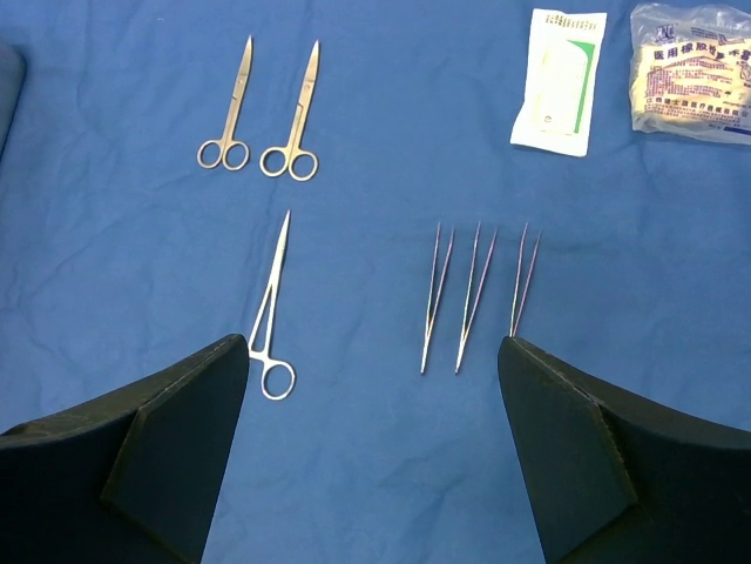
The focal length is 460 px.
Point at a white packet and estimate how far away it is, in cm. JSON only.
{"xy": [554, 118], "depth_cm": 37.3}
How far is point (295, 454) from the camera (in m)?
0.361
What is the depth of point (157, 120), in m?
0.445
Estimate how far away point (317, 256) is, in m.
0.389
